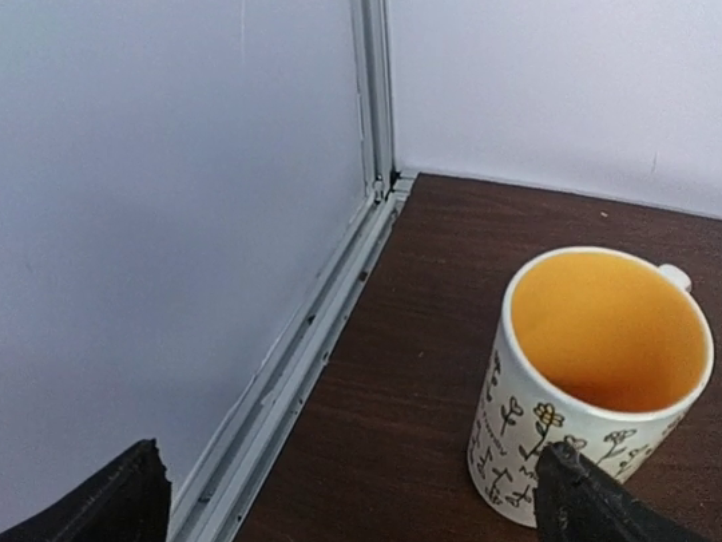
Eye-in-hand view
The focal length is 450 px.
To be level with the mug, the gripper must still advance 0.090 m.
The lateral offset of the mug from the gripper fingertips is 0.121 m to the right.
